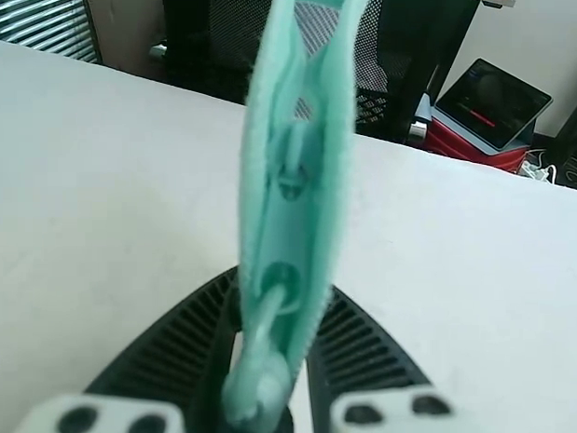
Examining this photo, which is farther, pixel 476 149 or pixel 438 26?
pixel 476 149

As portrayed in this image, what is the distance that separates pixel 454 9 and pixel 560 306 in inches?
17.58

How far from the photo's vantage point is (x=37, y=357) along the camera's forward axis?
0.23 metres

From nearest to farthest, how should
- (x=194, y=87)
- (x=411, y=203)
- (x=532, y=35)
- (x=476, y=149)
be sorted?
1. (x=411, y=203)
2. (x=194, y=87)
3. (x=476, y=149)
4. (x=532, y=35)

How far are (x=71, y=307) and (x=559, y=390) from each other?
30.9 cm

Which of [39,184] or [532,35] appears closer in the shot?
[39,184]

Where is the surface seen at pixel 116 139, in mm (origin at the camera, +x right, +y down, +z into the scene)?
(-148, -67, 366)

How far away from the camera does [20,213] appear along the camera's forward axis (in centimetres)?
29.5

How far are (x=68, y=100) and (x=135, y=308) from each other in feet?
0.79

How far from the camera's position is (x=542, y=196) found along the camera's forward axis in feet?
1.35

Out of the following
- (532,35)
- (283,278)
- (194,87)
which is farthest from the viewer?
(532,35)

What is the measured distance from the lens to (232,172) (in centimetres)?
36.1

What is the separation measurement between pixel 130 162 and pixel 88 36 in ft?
2.99

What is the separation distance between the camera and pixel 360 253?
320mm

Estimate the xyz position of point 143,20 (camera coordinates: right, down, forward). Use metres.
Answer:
(-0.413, -0.559, 1.207)

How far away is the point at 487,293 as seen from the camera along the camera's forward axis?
31.4cm

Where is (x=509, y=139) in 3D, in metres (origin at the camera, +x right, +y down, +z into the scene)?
(0.645, -0.226, 1.223)

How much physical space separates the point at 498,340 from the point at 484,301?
0.03 meters

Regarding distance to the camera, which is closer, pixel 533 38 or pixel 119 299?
pixel 119 299

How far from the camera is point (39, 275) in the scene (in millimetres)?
264

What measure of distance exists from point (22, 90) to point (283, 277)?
0.41m

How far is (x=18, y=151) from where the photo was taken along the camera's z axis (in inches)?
13.24

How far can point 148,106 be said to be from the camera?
407 millimetres
